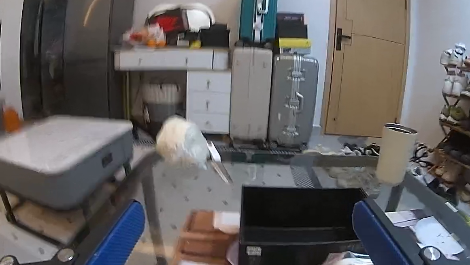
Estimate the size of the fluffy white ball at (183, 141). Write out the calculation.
Real span ≈ 10.2 cm
Endpoints: (180, 166), (187, 120)
Apparent span = sqrt((187 - 180)^2 + (166 - 120)^2) = 47 px
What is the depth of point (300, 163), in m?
0.600
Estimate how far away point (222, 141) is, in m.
1.965
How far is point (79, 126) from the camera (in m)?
1.011
